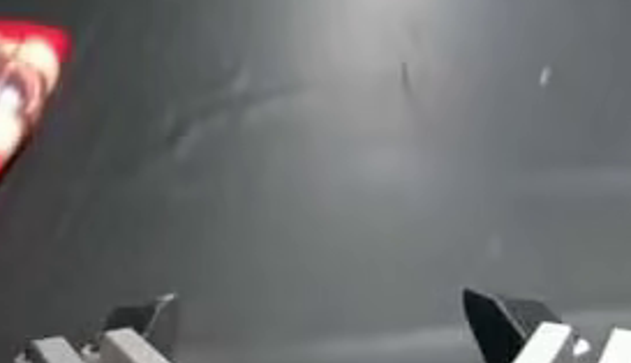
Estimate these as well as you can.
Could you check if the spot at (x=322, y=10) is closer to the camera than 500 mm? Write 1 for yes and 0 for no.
0

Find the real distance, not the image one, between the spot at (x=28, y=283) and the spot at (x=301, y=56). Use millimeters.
Approximately 301 mm

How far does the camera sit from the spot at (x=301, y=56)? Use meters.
Approximately 0.594 m

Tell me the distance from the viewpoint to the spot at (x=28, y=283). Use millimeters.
Approximately 362 mm

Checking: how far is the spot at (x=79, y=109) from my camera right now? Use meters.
Approximately 0.500 m

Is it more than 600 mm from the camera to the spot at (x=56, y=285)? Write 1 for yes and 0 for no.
0

